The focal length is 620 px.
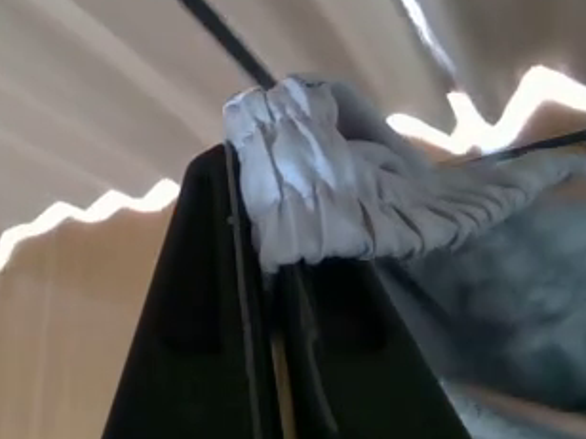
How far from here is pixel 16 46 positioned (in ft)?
3.064

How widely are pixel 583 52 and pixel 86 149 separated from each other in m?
0.928

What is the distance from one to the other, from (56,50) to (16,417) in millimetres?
1059

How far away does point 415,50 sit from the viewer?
1.018 meters

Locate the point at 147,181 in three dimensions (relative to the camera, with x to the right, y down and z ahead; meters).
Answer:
(-0.349, -0.093, 1.447)

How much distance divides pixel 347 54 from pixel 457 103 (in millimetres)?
248

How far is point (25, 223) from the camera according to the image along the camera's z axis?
162.3cm

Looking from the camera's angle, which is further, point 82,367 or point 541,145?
point 82,367

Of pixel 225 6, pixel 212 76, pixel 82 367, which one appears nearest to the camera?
pixel 225 6

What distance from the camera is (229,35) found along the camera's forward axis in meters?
0.665

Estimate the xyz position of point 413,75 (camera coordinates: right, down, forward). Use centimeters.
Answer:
(20.1, -25.0, 109.3)

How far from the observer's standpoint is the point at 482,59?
3.482 ft

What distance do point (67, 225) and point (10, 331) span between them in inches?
13.51

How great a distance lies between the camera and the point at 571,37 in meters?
1.024

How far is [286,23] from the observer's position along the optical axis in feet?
3.164

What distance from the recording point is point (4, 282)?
1.751 metres

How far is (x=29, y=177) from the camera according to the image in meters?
1.363

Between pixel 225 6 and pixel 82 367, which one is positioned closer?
pixel 225 6

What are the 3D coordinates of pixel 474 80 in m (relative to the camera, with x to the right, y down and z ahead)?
(0.303, -0.239, 1.103)

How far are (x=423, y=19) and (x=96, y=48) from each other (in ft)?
1.676

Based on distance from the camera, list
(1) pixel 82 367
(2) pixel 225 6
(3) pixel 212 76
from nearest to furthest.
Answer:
(2) pixel 225 6, (3) pixel 212 76, (1) pixel 82 367

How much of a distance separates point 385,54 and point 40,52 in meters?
0.564
